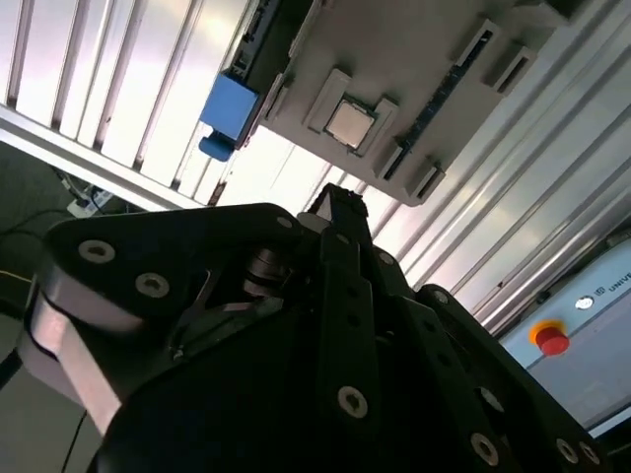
Query: How far is the blue bracket seen at [232, 107] from where the picture was taken? Give it in cm.
Result: 19.2 centimeters
Query: Quick one: depth of the fixture seen at [424, 59]? Give it in cm.
Result: 31.6 centimeters
Query: depth check: pixel [493, 48] beyond pixel [493, 191]? Return a boolean.
Result: false
Query: Judging from the image, how far is pixel [493, 48] from pixel [73, 264]? Give it in cm.
Result: 33.7 centimeters
